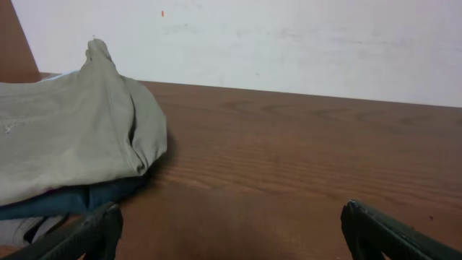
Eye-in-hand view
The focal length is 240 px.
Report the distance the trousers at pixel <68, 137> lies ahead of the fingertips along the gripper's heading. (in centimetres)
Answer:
16.7 centimetres
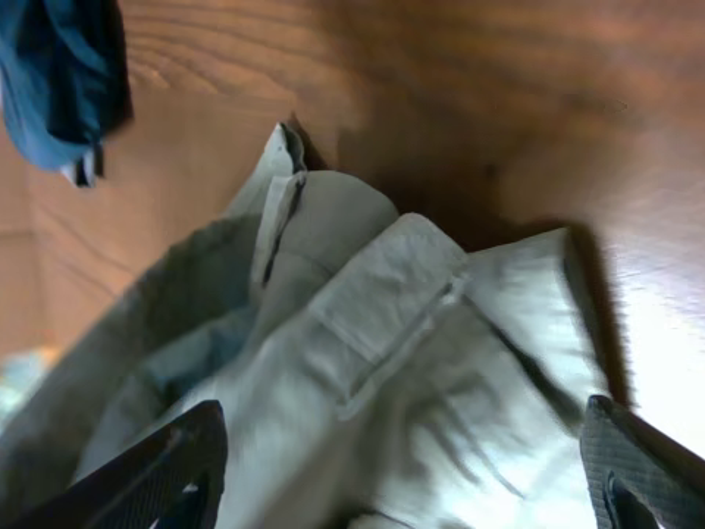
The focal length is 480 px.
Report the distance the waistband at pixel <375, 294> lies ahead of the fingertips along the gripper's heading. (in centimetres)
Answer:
7.5 centimetres
